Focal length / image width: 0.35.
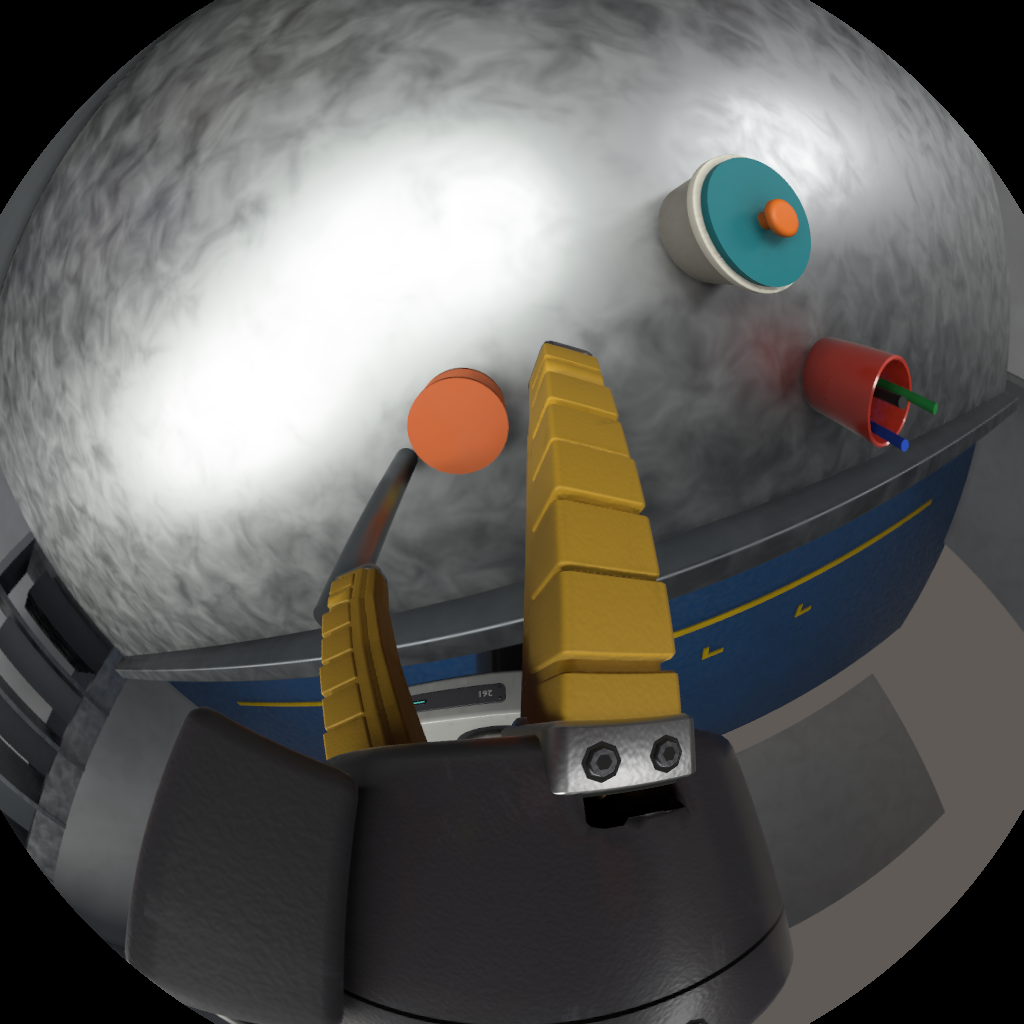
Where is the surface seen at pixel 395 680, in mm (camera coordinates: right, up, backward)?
(-34, -49, -92)

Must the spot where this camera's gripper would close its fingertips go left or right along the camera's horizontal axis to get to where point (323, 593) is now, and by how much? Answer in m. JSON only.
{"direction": "left", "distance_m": 0.084}

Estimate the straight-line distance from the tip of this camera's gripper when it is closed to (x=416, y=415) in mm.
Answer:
127

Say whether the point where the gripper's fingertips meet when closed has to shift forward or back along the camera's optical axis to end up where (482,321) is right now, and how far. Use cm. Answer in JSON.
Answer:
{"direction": "forward", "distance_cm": 9.9}

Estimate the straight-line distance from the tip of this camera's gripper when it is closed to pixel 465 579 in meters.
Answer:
0.241

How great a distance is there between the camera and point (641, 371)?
265 millimetres

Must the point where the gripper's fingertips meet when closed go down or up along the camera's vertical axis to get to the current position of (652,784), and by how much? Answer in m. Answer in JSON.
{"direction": "down", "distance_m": 0.020}

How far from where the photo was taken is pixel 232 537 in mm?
327

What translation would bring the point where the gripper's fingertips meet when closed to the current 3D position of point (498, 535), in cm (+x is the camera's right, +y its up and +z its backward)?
(-1.1, -1.1, -20.1)

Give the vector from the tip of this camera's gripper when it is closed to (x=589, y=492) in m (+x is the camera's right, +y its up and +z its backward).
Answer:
(0.015, 0.014, 0.084)

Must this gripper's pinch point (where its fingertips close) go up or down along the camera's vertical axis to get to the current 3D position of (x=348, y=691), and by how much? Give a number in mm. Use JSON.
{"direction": "down", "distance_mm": 40}

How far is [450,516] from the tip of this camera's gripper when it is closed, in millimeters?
195

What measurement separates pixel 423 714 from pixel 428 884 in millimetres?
530

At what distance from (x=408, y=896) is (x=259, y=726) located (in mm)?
4169

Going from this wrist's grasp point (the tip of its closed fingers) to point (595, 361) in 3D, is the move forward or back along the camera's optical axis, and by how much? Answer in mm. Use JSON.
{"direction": "back", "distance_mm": 49}

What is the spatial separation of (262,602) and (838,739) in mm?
7069

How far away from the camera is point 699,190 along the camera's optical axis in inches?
5.23

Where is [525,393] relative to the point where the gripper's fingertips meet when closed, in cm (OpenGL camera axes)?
(1.3, 10.5, -13.1)

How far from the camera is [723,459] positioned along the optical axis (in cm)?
31.0

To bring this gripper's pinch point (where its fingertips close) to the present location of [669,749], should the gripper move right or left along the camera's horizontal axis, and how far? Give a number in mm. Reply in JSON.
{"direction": "right", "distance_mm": 21}
